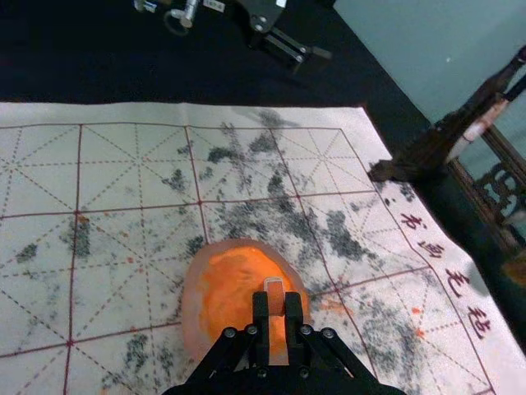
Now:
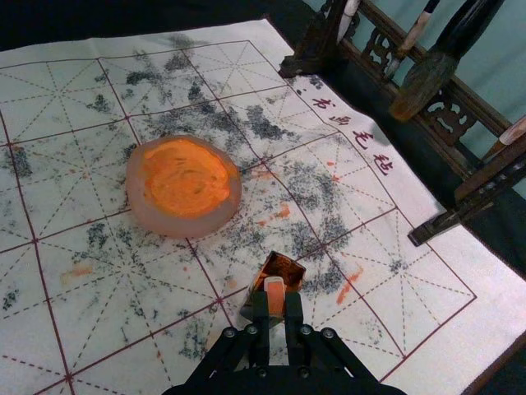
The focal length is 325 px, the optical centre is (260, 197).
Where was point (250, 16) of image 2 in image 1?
[346, 101]
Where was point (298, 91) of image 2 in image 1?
[386, 201]
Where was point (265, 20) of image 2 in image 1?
[361, 108]
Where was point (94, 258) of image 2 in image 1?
[126, 386]
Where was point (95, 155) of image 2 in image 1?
[158, 244]
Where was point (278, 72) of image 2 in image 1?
[367, 172]
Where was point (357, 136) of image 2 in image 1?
[450, 276]
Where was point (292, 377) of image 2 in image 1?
on the gripper
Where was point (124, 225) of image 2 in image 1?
[169, 343]
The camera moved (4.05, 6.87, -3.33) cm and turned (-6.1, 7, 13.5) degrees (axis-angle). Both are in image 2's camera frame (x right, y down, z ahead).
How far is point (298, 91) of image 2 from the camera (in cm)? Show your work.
Match in image 1: (386, 201)
Lens distortion: small
Without the rotation = (386, 201) rotated by (6.1, -7, -13.5) degrees = (337, 143)
Disparity in y = 143 - 91 = 52 px
Pixels from centre = 143 - 197 = -54 px
Depth = (focal length * move down - pixels from centre * move ahead) / disparity = (325 * 6.87 - (-54) * (-3.33)) / 52 = (2232.75 - 179.82) / 52 = 2052.93 / 52 = 39.5 cm
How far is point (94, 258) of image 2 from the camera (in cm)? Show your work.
Match in image 1: (126, 386)
Lens distortion: small
Without the rotation = (126, 386) rotated by (6.1, -7, -13.5) degrees = (132, 380)
Disparity in y = 380 - 258 = 122 px
Pixels from centre = 380 - 197 = 183 px
Depth = (focal length * move down - pixels from centre * move ahead) / disparity = (325 * 6.87 - 183 * (-3.33)) / 122 = (2232.75 - (-609.39)) / 122 = 2842.14 / 122 = 23.3 cm
